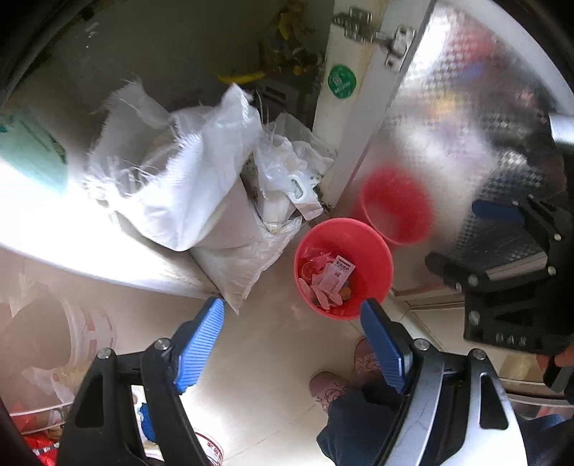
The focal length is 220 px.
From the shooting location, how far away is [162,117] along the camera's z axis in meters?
0.20

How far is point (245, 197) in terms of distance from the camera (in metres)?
0.45

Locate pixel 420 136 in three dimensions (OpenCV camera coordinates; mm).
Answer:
(172, -137, 227)

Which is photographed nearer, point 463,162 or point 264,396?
point 463,162

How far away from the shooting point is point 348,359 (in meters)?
0.62

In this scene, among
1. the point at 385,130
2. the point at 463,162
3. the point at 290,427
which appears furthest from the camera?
the point at 290,427

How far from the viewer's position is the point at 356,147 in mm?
326

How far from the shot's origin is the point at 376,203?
41.1 cm

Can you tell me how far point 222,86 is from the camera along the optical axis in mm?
301

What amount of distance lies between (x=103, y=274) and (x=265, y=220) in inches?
17.46

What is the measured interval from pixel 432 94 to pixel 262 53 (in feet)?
0.94

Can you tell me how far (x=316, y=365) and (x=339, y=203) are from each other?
0.50 meters

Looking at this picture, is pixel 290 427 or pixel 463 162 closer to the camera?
pixel 463 162

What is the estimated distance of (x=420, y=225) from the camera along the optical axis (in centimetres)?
34.9

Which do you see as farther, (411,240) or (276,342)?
(276,342)

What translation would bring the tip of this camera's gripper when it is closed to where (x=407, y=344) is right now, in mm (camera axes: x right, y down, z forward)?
(45, 5, -62)

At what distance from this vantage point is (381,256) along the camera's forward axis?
490mm

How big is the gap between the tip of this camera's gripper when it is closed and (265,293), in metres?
0.56

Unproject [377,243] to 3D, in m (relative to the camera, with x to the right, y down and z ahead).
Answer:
(0.206, 0.007, 0.483)

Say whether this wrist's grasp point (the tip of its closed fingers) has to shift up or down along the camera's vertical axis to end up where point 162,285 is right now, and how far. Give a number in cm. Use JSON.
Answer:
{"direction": "down", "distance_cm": 2.3}

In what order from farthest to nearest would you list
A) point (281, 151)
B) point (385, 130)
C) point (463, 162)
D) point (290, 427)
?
point (290, 427) > point (281, 151) > point (385, 130) > point (463, 162)

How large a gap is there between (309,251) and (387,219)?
22.7 centimetres

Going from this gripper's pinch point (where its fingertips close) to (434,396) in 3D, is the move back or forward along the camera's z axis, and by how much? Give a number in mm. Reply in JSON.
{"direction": "back", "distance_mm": 88}

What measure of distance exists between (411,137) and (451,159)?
0.205 feet

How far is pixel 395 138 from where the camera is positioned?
26.3 centimetres

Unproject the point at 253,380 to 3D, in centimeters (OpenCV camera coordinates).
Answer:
(-11.6, 45.0, 58.6)

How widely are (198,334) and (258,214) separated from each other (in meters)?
0.49
